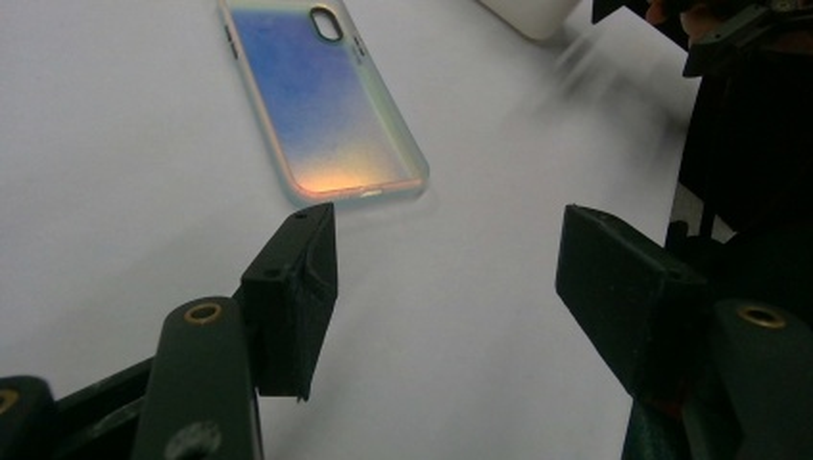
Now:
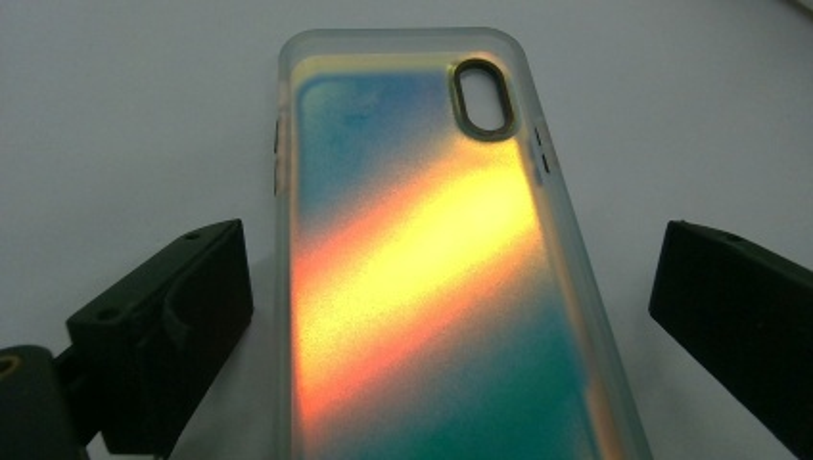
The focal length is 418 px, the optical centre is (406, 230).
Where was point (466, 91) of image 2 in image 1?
[317, 21]
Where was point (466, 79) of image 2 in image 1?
[316, 16]
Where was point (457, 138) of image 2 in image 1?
[317, 42]
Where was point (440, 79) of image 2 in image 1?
[303, 15]
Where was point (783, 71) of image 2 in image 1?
[465, 24]
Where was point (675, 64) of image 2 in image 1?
[417, 17]
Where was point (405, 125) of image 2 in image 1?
[290, 35]
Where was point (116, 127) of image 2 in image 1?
[127, 25]
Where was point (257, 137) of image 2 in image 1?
[213, 35]
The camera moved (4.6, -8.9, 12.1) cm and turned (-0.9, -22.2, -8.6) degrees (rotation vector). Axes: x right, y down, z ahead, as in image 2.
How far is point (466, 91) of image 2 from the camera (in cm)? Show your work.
Same point in image 1: (317, 21)
Lens distortion: small
With the camera's turn undone = (317, 21) rotated by (0.9, 22.2, 8.6) degrees = (514, 12)
Parallax in y = 12 - 91 = -79 px
Pixels from centre = 12 - 230 = -218 px
Depth = (focal length · move down - pixels from centre · move ahead) / parallax = (418 · (-8.9) - (-218) · 12.1) / (-79) = (-3720.2 - (-2637.8)) / (-79) = -1082.4 / (-79) = 13.7 cm
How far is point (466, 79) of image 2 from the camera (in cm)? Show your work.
Same point in image 1: (316, 16)
Lens distortion: small
With the camera's turn undone = (316, 16) rotated by (0.9, 22.2, 8.6) degrees = (514, 7)
Parallax in y = 7 - 79 = -72 px
Pixels from centre = 7 - 230 = -223 px
Depth = (focal length · move down - pixels from centre · move ahead) / parallax = (418 · (-8.9) - (-223) · 12.1) / (-72) = (-3720.2 - (-2698.3)) / (-72) = -1021.9 / (-72) = 14.2 cm
